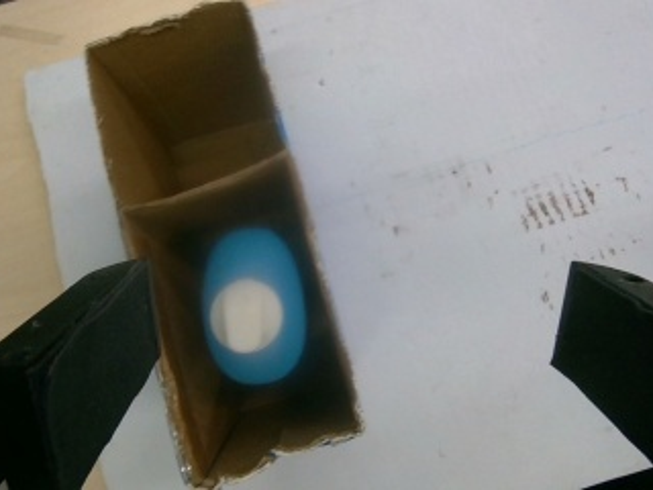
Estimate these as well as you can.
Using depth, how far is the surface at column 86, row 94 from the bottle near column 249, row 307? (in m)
0.335
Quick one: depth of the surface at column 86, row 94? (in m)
0.414
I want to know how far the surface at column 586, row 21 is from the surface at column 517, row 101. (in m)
0.106
